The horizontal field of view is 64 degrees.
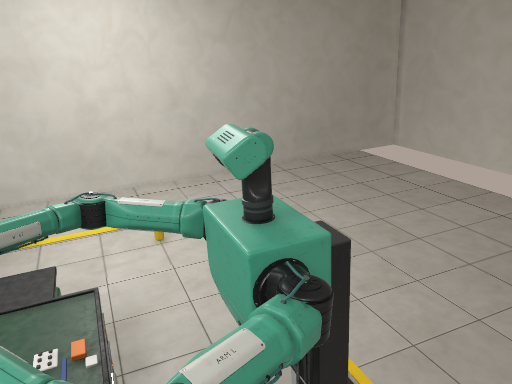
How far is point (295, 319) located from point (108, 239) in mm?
4257

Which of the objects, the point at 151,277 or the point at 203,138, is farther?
the point at 203,138

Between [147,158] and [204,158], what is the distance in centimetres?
90.4

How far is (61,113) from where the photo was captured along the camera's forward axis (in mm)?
5691

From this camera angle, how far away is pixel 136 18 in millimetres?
5727

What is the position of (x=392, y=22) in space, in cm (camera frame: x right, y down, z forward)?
(243.4, -302.2, 736.8)

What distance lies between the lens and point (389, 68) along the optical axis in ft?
24.993

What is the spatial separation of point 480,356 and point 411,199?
2878 mm

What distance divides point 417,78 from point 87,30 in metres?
5.413

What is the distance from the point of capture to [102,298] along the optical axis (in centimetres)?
346.3

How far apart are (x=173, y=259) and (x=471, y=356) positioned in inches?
103.80

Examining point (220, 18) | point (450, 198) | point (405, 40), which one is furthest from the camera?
point (405, 40)

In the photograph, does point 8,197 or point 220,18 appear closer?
point 8,197

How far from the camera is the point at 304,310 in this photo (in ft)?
2.362

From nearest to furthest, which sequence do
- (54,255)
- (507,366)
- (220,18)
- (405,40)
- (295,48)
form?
1. (507,366)
2. (54,255)
3. (220,18)
4. (295,48)
5. (405,40)

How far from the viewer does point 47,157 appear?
227.41 inches

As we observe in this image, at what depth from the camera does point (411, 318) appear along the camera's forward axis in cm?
300.4

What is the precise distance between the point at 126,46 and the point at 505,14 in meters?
5.244

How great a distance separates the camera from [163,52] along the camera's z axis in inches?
235.87

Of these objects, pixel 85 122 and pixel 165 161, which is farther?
pixel 165 161

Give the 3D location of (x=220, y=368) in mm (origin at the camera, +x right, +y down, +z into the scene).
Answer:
(-49, 245, 574)

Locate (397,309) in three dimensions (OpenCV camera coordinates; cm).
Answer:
(106.6, 88.6, 311.4)

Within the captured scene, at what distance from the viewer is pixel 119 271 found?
3.885 metres
